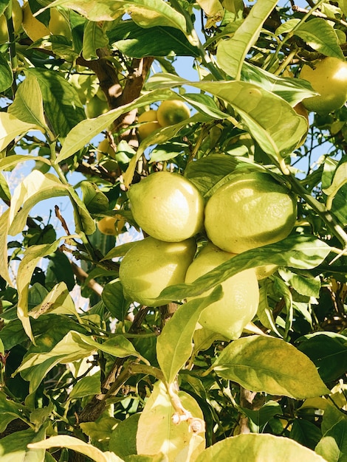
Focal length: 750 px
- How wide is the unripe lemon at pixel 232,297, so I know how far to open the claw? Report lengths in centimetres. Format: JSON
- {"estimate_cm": 5.9}
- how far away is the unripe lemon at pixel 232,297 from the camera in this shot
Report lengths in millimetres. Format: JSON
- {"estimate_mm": 628}
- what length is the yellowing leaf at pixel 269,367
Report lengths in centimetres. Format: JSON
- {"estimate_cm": 10.6}
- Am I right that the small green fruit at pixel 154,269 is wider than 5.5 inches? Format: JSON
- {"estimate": false}
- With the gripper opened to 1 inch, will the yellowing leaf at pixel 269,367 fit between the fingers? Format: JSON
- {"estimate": false}
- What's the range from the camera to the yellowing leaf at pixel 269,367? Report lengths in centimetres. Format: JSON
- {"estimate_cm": 69.8}
